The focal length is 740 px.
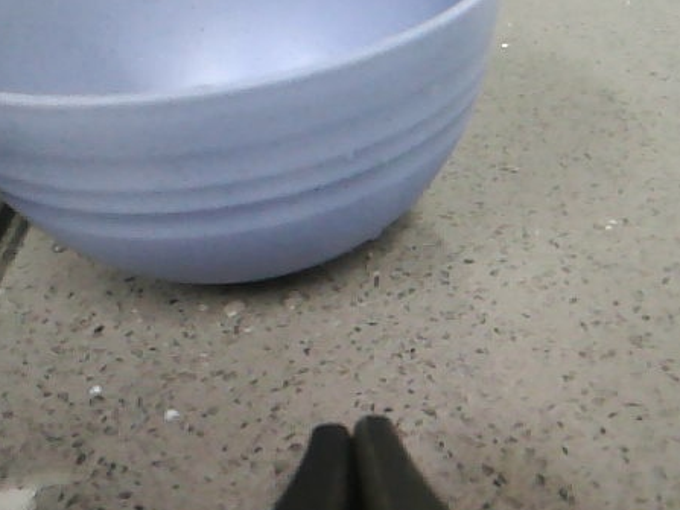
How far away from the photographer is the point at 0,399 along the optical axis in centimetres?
18.4

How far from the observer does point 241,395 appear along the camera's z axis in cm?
17.7

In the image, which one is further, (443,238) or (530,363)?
(443,238)

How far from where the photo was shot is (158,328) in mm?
199

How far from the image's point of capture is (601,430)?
0.158 m

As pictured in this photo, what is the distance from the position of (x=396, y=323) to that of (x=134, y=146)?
0.082m

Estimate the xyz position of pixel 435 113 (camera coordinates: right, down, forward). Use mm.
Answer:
(21, -32, 167)

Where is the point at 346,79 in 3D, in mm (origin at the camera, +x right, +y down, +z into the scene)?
(1, -33, 141)

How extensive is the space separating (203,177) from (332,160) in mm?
27

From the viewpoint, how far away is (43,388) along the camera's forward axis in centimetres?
18.6

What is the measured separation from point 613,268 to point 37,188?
145 millimetres

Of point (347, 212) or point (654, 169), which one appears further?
point (654, 169)

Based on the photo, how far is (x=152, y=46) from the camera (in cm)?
26.1

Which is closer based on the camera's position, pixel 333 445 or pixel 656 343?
pixel 333 445

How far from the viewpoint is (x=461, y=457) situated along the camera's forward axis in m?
0.156

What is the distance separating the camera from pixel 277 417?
0.170 m

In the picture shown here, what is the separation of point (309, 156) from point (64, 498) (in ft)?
0.290
